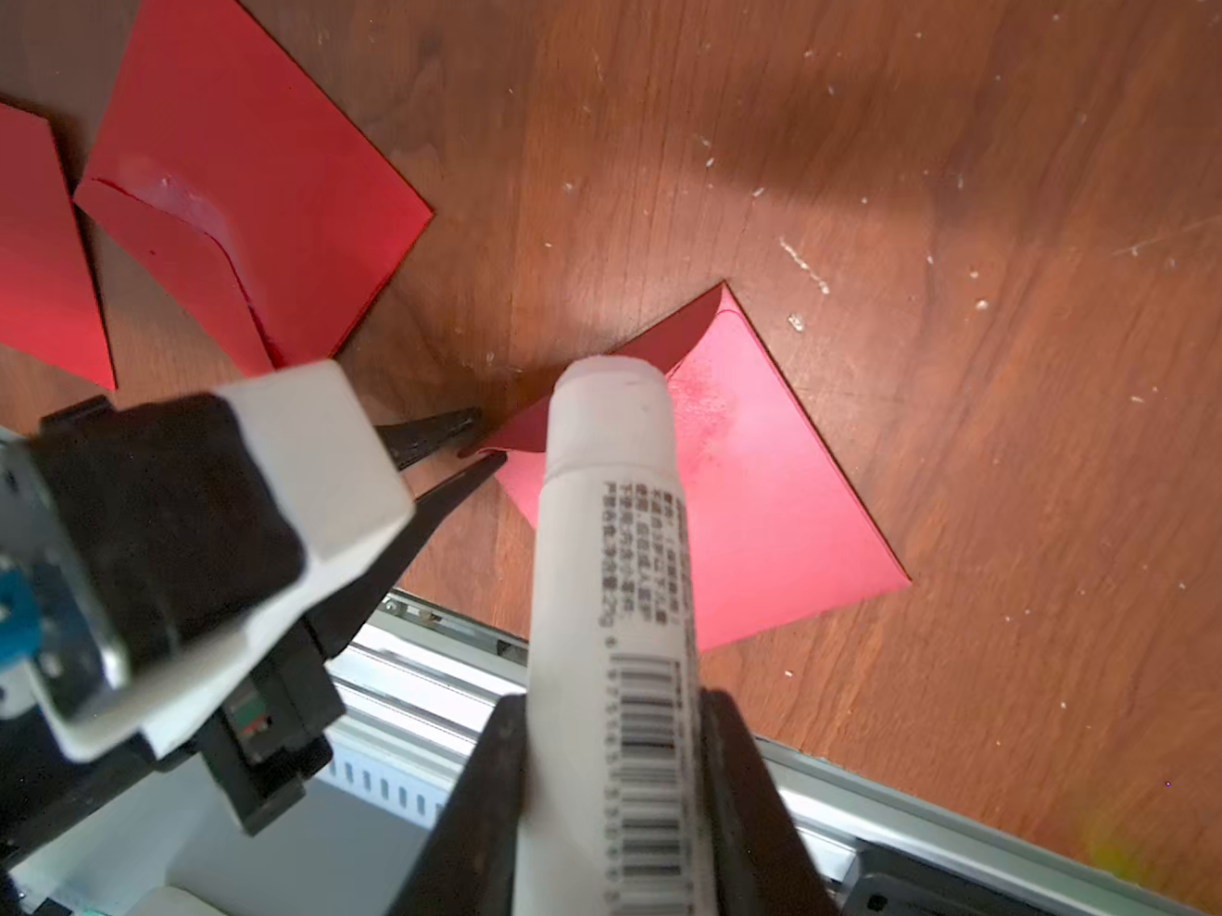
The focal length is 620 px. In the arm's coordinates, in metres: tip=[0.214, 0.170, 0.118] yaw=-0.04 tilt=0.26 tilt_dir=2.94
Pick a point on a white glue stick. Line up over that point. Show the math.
White glue stick: at (611, 833)
Going straight down, the gripper lands at: (716, 403)
Offset right in the picture: about 0.004 m
Offset up in the picture: about 0.012 m (measured in the arm's xy plane; from this camera angle, the point appears below the landing spot)
Picture right, in the arm's axes = (cos(yaw), sin(yaw)) = (cos(-0.04), sin(-0.04)) = (0.999, -0.040)
Picture up, in the arm's axes = (-sin(yaw), cos(yaw)) = (0.040, 0.999)
Move = offset right * picture right + offset up * picture up = 0.004 * (0.999, -0.040) + 0.012 * (0.040, 0.999) = (0.004, 0.012) m
New position = tip + move = (0.214, 0.170) + (0.004, 0.012) = (0.218, 0.182) m
Distance to move = sqrt(0.004^2 + 0.012^2) = 0.013 m
Lined up before moving (within 0.02 m)? 0.013 < 0.02, so yes
